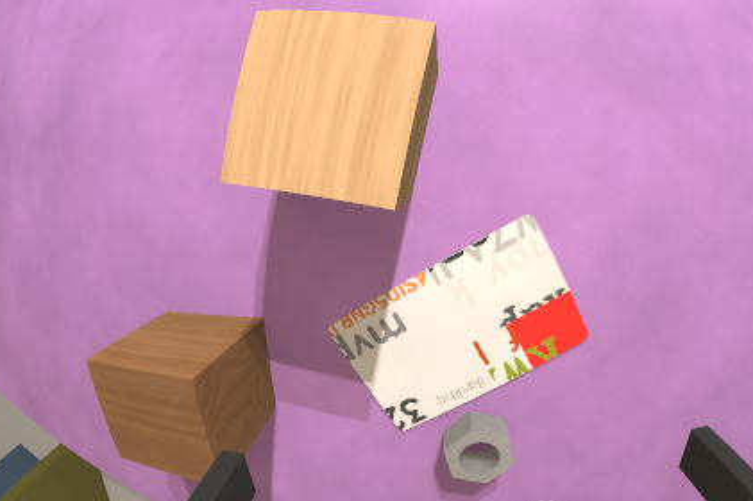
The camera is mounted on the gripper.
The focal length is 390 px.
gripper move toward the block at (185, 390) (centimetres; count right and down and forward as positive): (-8.2, -1.0, 1.8)
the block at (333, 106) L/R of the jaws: left
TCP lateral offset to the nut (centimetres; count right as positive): 1.2
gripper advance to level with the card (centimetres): 6.7
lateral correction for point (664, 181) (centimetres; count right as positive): 7.8
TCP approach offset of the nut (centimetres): 6.3
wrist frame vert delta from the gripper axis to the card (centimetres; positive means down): -1.4
